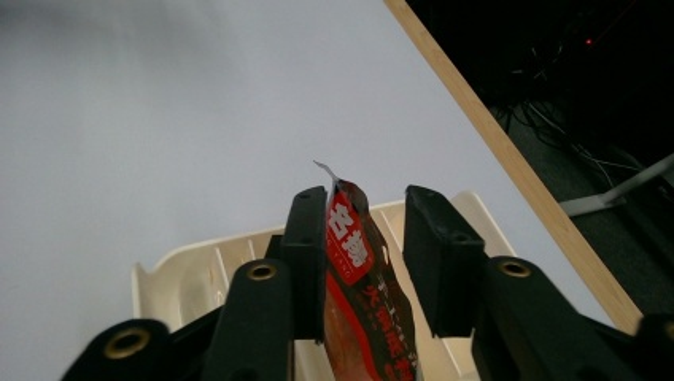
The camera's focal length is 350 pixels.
* **the red packet depth estimate:** 17.1 centimetres
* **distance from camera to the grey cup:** not in view
